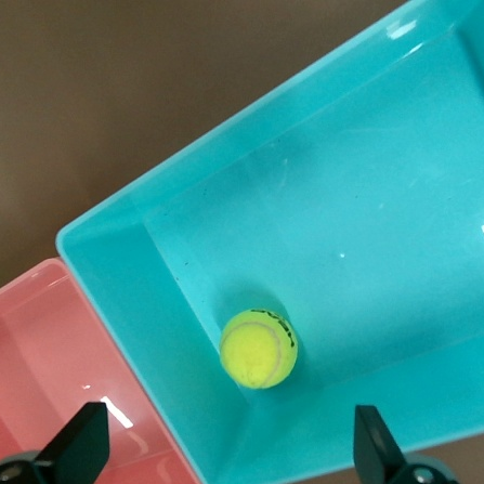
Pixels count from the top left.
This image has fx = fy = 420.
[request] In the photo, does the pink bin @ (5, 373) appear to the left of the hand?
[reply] yes
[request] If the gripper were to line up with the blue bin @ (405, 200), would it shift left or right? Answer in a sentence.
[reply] To reach the blue bin @ (405, 200), the hand has to go right.
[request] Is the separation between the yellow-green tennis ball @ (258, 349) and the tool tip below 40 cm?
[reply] yes
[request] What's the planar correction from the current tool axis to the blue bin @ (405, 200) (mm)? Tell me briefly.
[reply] Move 123 mm right and 88 mm up.
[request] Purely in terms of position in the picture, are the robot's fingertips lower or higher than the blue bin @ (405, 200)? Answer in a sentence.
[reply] The robot's fingertips are lower in the picture.
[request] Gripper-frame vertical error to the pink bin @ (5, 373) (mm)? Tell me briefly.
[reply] Go 108 mm down.
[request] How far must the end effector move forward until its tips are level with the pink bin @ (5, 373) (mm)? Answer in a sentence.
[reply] The along-axis distance from the fingertips to the pink bin @ (5, 373) works out to 316 mm.
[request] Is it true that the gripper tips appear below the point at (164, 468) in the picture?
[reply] No.
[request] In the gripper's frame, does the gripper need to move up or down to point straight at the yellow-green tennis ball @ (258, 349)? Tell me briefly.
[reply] Go down.
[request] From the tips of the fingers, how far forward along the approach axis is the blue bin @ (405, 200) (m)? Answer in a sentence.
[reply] Projected onto the approach axis, the distance from the fingertips to the blue bin @ (405, 200) comes to 0.170 m.
